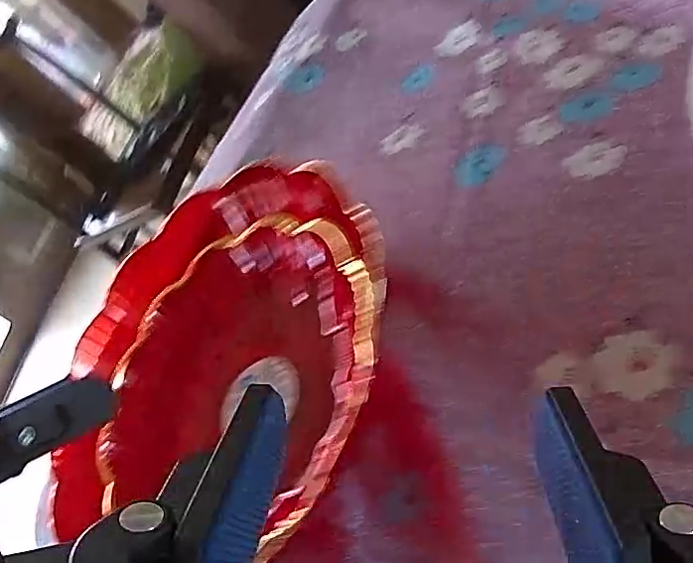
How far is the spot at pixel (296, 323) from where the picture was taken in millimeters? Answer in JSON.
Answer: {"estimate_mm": 273}
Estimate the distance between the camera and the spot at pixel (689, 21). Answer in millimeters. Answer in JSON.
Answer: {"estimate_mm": 218}
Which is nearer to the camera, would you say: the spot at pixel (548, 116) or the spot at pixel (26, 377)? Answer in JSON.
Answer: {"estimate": "spot at pixel (548, 116)"}
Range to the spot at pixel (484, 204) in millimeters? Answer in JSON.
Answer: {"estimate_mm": 251}
